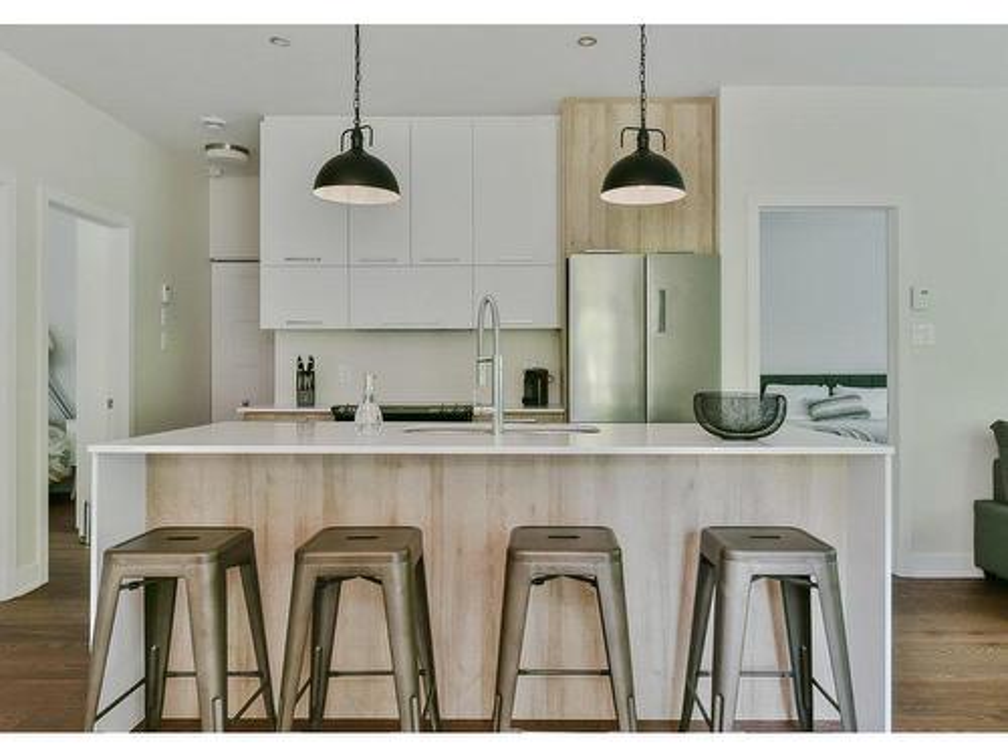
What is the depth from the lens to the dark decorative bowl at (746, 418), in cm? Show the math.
Opposite edges: (693, 412), (787, 415)
Real size across the line of sight: about 25.3 cm
Size in pixels = sqrt((787 - 693)^2 + (415 - 412)^2) = 94 px
Focal length: about 770 px
Depth = focal length * real size / size in pixels = 770 * 25.3 / 94 = 207.2 cm
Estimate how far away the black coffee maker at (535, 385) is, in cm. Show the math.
Opposite edges: (535, 367), (535, 408)
Real size across the line of sight: about 24.4 cm
Size in pixels = 408 - 367 = 41 px
Depth = focal length * real size / size in pixels = 770 * 24.4 / 41 = 458.2 cm
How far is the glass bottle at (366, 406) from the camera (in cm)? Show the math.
Opposite edges: (365, 374), (375, 432)
Real size across the line of sight: about 18.9 cm
Size in pixels = sqrt((375 - 365)^2 + (432 - 374)^2) = 59 px
Depth = focal length * real size / size in pixels = 770 * 18.9 / 59 = 246.7 cm
